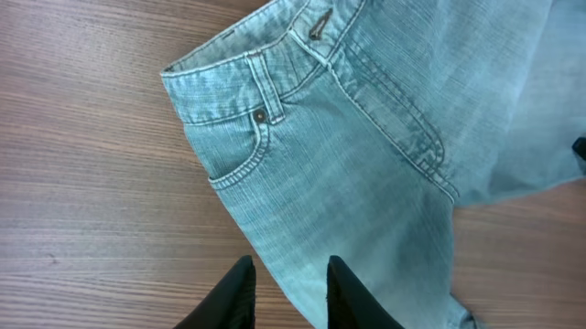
How far is the denim from me, looking through this camera?
A: 20.0 cm
B: 29.4 cm
Answer: B
Say whether the denim is left of the gripper.
A: No
B: Yes
Answer: A
